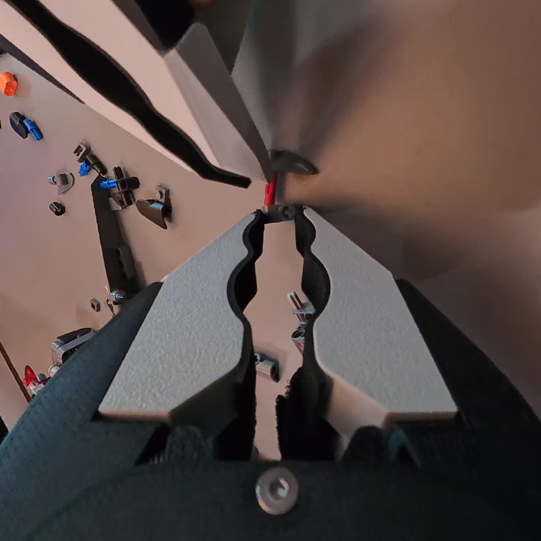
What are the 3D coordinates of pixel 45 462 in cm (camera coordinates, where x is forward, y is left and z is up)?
(5.9, 3.6, -3.0)

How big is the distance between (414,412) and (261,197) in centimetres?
11.8

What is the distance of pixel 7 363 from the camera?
46.4cm

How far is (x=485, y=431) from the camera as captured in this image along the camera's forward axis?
61 millimetres

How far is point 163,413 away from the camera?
6.5 centimetres

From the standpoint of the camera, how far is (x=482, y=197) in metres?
0.11

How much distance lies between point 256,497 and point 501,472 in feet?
0.13

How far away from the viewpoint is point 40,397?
0.07m

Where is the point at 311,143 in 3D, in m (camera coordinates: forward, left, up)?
(0.139, -0.017, 0.053)

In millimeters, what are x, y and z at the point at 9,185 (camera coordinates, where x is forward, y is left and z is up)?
(305, 224, 75)

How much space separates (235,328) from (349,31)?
111mm

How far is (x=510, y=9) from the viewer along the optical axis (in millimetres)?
92

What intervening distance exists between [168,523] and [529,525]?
50 mm

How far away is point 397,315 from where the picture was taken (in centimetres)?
8.3

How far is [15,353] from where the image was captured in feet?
1.43

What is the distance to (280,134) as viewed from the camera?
5.71 inches
